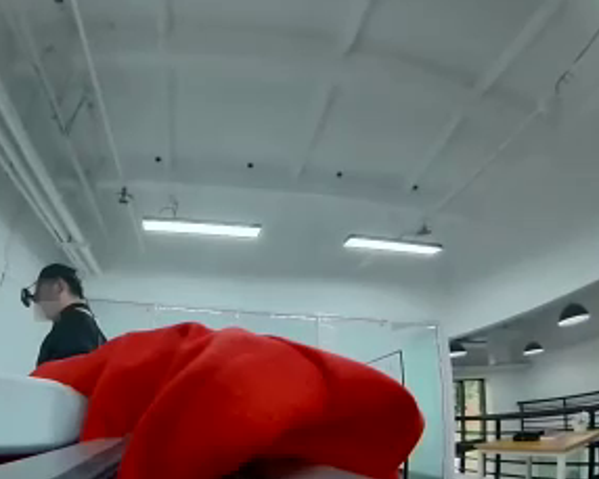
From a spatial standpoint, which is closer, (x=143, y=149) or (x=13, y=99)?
(x=13, y=99)

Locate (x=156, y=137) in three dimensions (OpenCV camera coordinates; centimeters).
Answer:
(-143.3, -114.0, 307.8)

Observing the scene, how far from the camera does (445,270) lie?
536.6 cm

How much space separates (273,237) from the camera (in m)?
4.743

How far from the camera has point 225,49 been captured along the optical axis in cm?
247.9

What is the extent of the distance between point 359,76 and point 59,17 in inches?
99.44

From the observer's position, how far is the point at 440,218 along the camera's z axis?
14.968 feet

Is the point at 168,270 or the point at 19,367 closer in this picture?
the point at 19,367

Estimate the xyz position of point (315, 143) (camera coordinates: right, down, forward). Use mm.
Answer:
(198, -1028, 3554)

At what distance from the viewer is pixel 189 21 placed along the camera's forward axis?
220.1 cm

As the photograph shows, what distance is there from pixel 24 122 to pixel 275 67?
2.366 meters

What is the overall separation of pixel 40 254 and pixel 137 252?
1.379 meters

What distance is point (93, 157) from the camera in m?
3.043

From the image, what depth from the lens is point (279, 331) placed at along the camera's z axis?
13.736 ft

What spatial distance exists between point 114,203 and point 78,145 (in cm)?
95.5

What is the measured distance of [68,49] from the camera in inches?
78.84

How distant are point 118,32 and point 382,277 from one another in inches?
180.27

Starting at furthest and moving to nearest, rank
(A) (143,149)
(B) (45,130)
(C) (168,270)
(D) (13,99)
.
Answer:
(C) (168,270) > (A) (143,149) > (B) (45,130) > (D) (13,99)

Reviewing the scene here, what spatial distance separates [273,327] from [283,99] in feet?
9.009

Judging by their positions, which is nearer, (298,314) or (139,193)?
(139,193)

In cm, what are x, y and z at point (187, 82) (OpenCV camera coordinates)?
(-90.6, -145.9, 265.1)

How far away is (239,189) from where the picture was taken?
372.6 centimetres

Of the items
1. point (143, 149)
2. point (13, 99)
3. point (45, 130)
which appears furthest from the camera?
point (143, 149)
